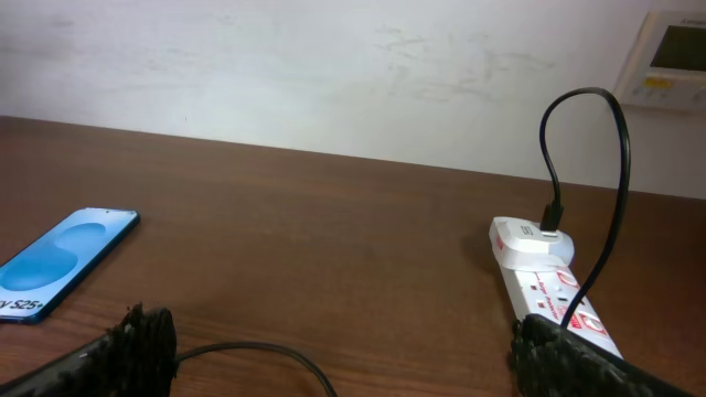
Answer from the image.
The left/right displacement of the phone located at (x=45, y=270) relative to the tool tip is 11.0 in to the left.
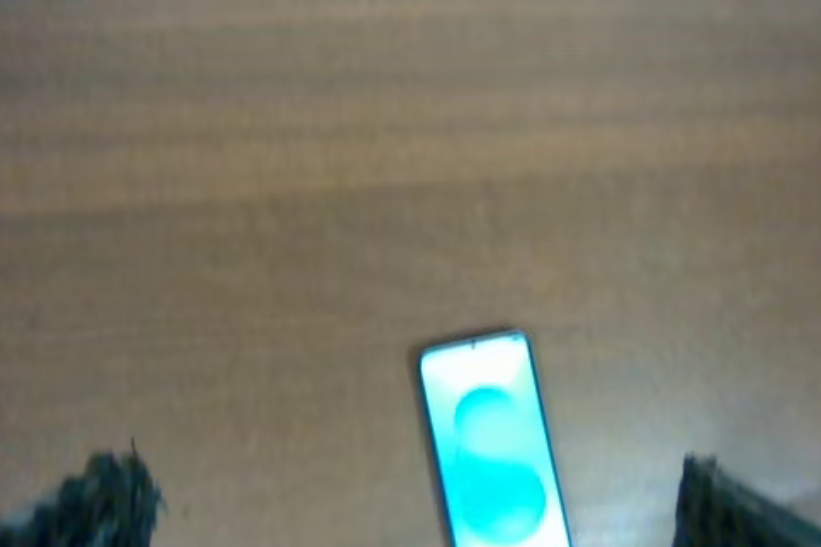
The left/right displacement of the phone located at (x=480, y=379) relative to the tool tip is 1.4 in to the right.
